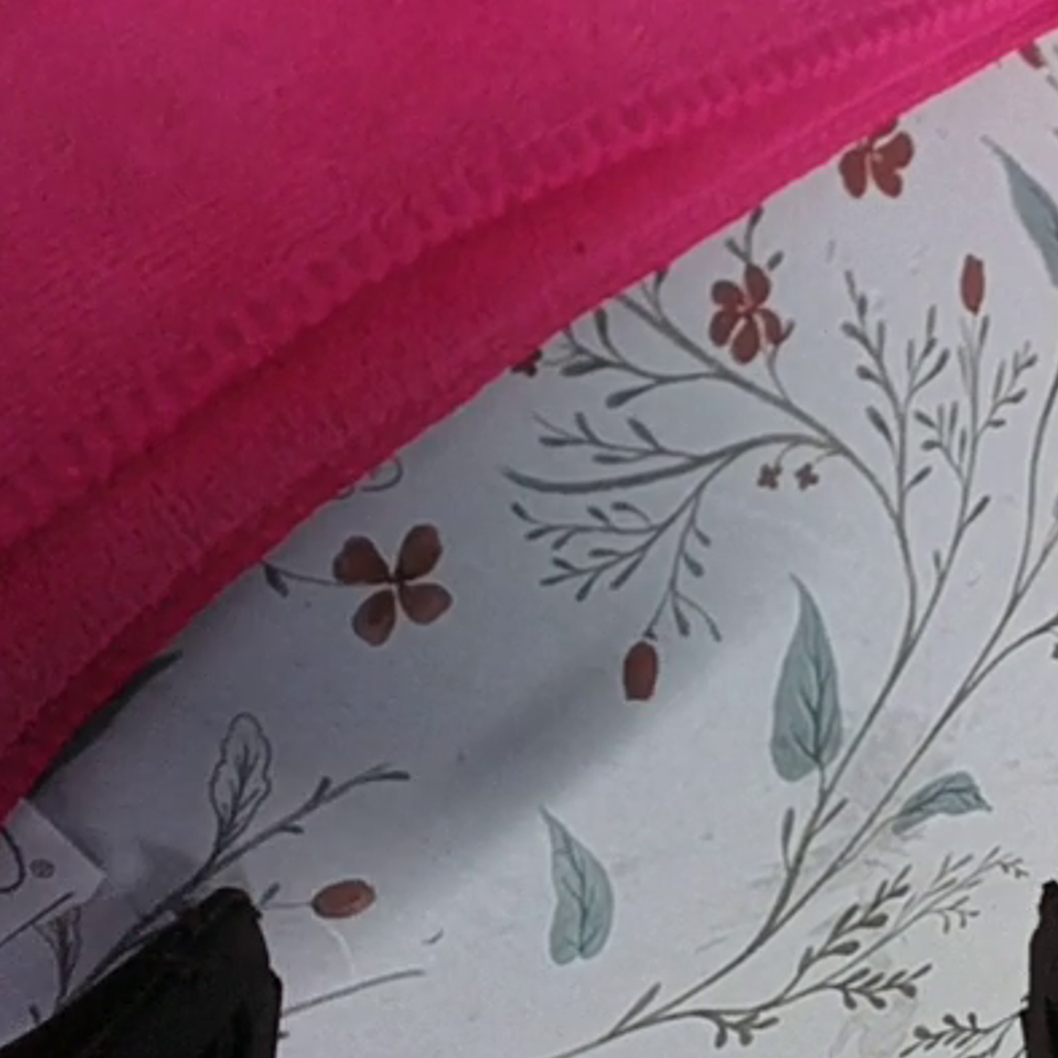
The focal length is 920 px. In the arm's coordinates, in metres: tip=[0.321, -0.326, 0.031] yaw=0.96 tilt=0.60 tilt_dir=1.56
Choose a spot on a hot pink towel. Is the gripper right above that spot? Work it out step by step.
Hot pink towel: pixel (205, 165)
Spot straight below the gripper: (551, 849)
Offset right in the picture ≈ -0.040 m
Offset up in the picture ≈ 0.083 m
Picture right, in the arm's axes = (cos(yaw), sin(yaw)) = (cos(0.96), sin(0.96)) = (0.574, 0.819)
Picture up, in the arm's axes = (-sin(yaw), cos(yaw)) = (-0.819, 0.574)
Move = offset right * picture right + offset up * picture up = -0.040 * (0.574, 0.819) + 0.083 * (-0.819, 0.574) = (-0.091, 0.015) m
Goal = tip + move = (0.321, -0.326) + (-0.091, 0.015) = (0.230, -0.311) m
Length of the move = sqrt((-0.091)^2 + 0.015^2) = 0.092 m
Lined up (within 0.02 m)? 0.092 >= 0.02, so no
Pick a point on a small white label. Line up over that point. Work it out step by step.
Small white label: pixel (30, 871)
Spot straight below the gripper: (551, 849)
Offset right in the picture ≈ -0.068 m
Offset up in the picture ≈ 0.008 m (as if seen from straight overhead; perspective puts the point's pixel below the landing spot)
Picture right, in the arm's axes = (cos(yaw), sin(yaw)) = (cos(0.96), sin(0.96)) = (0.574, 0.819)
Picture up, in the arm's axes = (-sin(yaw), cos(yaw)) = (-0.819, 0.574)
Move = offset right * picture right + offset up * picture up = -0.068 * (0.574, 0.819) + 0.008 * (-0.819, 0.574) = (-0.046, -0.051) m
Goal = tip + move = (0.321, -0.326) + (-0.046, -0.051) = (0.275, -0.377) m
Length of the move = sqrt((-0.046)^2 + (-0.051)^2) = 0.069 m
Lined up before moving (within 0.02 m)? 0.069 >= 0.02, so no
